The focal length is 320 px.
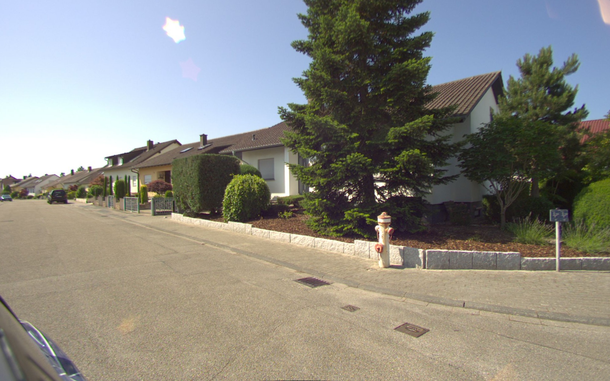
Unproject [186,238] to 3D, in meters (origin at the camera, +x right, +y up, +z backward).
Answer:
(-3.80, -1.61, -10.63)

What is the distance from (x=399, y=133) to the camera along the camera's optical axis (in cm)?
769

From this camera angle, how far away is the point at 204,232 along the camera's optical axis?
38.4 ft

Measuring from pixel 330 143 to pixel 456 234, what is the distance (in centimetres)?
412

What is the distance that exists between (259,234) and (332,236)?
8.47 feet

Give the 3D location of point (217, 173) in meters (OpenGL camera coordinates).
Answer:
(-3.66, 0.69, -13.97)

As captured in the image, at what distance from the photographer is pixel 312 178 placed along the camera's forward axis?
28.0 ft

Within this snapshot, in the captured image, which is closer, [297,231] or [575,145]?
[297,231]

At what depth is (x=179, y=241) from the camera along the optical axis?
32.8ft

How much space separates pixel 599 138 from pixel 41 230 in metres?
20.2

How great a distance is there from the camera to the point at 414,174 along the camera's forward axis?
8116 mm

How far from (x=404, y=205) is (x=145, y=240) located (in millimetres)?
8055

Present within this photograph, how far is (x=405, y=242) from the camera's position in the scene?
713cm

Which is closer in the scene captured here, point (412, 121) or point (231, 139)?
point (412, 121)

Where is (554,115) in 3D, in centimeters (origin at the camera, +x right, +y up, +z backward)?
(842, 239, -1049)

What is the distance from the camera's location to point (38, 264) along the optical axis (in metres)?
6.73

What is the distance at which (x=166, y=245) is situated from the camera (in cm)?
923

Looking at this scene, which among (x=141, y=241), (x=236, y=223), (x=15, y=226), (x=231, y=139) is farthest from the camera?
(x=231, y=139)

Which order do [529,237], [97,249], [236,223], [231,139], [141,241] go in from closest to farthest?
[529,237]
[97,249]
[141,241]
[236,223]
[231,139]

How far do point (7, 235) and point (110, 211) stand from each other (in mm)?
14669

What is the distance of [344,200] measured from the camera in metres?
9.05

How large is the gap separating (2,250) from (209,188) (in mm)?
6804

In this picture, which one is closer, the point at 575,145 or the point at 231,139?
the point at 575,145
